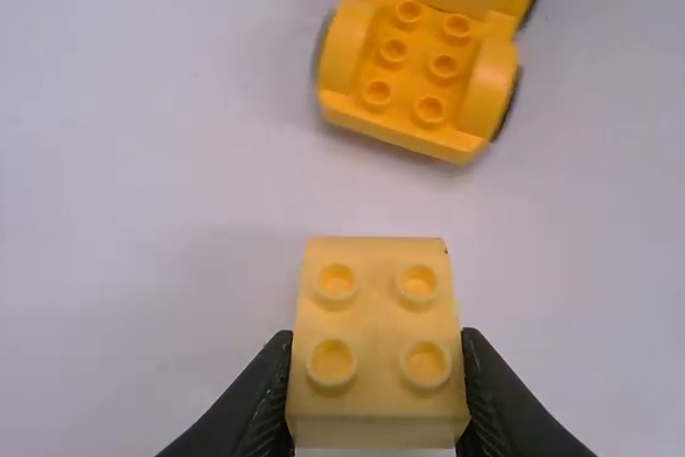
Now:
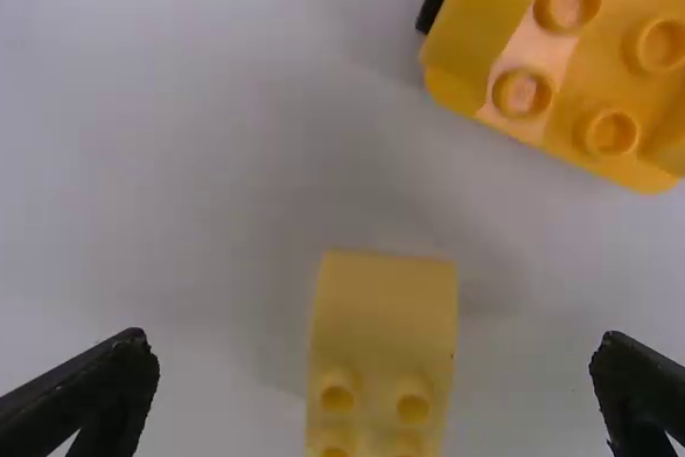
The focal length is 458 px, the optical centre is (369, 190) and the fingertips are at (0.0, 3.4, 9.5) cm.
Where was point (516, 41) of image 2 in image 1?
[367, 71]
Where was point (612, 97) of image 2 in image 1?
[425, 92]
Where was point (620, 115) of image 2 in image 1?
[431, 98]
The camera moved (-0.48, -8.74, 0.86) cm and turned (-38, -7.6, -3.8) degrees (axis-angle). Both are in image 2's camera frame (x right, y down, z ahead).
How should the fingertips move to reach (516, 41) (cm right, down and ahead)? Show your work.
Match in image 1: (367, 71)
Lens distortion: small
Without the rotation = (367, 71) rotated by (38, 7.6, 3.8) degrees = (476, -411)
Parallax in y = -411 - 41 = -452 px
Pixels from centre = -411 - 190 = -601 px
Depth = (focal length * move down - pixels from centre * move ahead) / parallax = (458 * (-8.74) - (-601) * 0.86) / (-452) = (-4002.92 - (-516.86)) / (-452) = -3486.06 / (-452) = 7.7 cm
Right of the camera = (x - centre x) * depth / focal length = (516 - 369) * 7.7 / 458 = 2.5 cm
Down from the camera = (y - centre y) * depth / focal length = (41 - 190) * 7.7 / 458 = -2.5 cm
From the fingertips = (right, down, depth) - fingertips = (2.5, -2.5, 7.7) - (0.0, 3.4, 9.5) = (2.5, -5.9, -1.8) cm
Between the fingers? no
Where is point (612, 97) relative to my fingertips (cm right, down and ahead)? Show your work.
Match in image 1: (425, 92)
Lens distortion: small
Without the rotation = (425, 92) rotated by (38, 7.6, 3.8) degrees = (563, -361)
Parallax in y = -361 - 97 = -458 px
Pixels from centre = -361 - 190 = -551 px
Depth = (focal length * move down - pixels from centre * move ahead) / parallax = (458 * (-8.74) - (-551) * 0.86) / (-458) = (-4002.92 - (-473.86)) / (-458) = -3529.06 / (-458) = 7.7 cm
Right of the camera = (x - centre x) * depth / focal length = (612 - 369) * 7.7 / 458 = 4.1 cm
Down from the camera = (y - centre y) * depth / focal length = (97 - 190) * 7.7 / 458 = -1.6 cm
From the fingertips = (right, down, depth) - fingertips = (4.1, -1.6, 7.7) - (0.0, 3.4, 9.5) = (4.1, -5.0, -1.8) cm
Between the fingers? no
